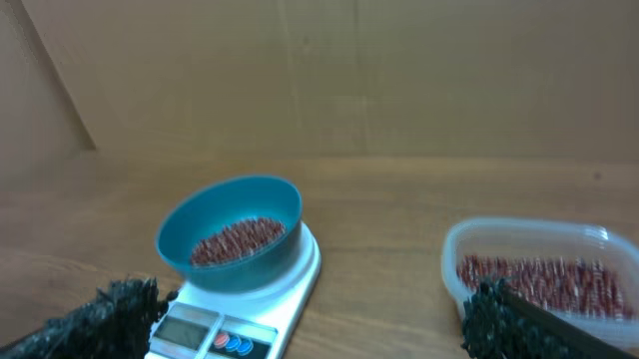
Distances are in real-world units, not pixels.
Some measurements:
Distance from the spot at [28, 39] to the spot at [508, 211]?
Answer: Around 1.150 m
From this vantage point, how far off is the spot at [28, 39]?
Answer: Around 0.825 m
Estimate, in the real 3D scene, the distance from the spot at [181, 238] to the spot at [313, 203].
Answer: Around 0.222 m
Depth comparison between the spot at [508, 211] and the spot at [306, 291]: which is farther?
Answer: The spot at [508, 211]
